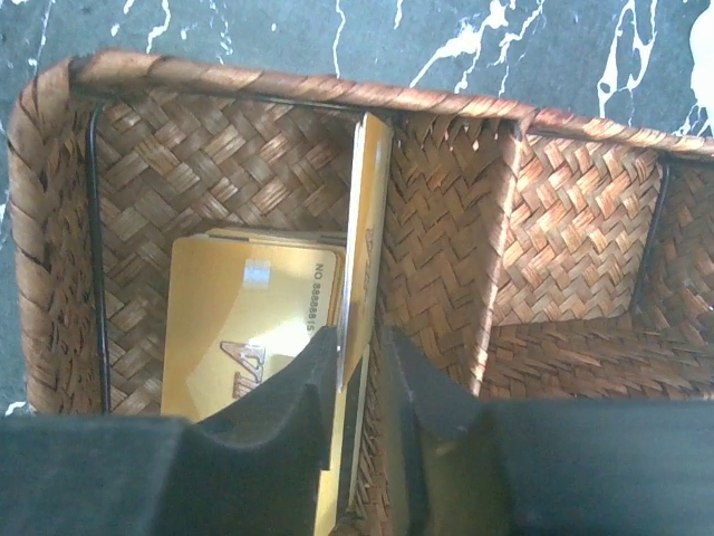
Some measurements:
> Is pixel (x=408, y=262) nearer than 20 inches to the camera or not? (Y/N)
Y.
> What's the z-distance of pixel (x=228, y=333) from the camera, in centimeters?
16.5 centimeters.
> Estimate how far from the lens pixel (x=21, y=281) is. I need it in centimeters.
9.3 centimeters.
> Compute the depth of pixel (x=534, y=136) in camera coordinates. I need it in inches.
8.3 inches.
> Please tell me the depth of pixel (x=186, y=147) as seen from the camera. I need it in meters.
0.168 meters.
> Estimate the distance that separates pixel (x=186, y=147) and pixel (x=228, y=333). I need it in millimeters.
65 millimeters.
